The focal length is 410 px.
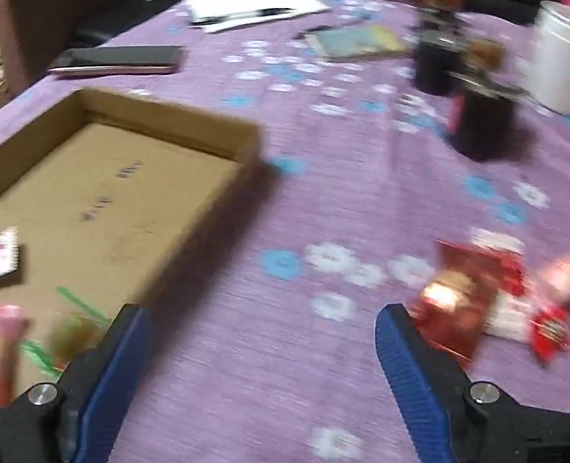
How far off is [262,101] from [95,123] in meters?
0.164

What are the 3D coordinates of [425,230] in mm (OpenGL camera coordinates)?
(93, 0, -262)

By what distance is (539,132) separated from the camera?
0.323 m

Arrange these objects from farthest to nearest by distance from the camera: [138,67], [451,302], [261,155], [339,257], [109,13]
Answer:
[109,13], [138,67], [261,155], [339,257], [451,302]

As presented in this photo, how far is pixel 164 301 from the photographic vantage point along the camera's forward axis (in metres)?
0.228

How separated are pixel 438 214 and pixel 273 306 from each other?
0.433 ft

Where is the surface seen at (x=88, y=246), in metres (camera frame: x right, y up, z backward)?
(-0.130, -0.012, -0.251)

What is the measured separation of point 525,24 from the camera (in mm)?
1081

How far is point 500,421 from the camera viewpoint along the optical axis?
67mm

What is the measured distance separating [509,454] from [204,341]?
17.6 cm

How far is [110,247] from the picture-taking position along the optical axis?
251mm

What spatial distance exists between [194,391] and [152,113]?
0.742ft

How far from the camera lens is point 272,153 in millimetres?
317

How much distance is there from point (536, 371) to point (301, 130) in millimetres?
256

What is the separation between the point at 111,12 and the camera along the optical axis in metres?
1.263

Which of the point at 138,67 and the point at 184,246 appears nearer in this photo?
the point at 184,246

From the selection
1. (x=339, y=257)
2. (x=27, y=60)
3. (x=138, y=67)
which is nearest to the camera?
(x=339, y=257)

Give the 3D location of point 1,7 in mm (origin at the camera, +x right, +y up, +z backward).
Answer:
(-912, 707, -941)

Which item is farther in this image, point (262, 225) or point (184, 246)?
point (262, 225)

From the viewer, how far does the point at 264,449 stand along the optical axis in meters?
0.173

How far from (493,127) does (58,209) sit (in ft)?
1.119

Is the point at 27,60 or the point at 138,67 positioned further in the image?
the point at 27,60

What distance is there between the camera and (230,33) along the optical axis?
0.505m
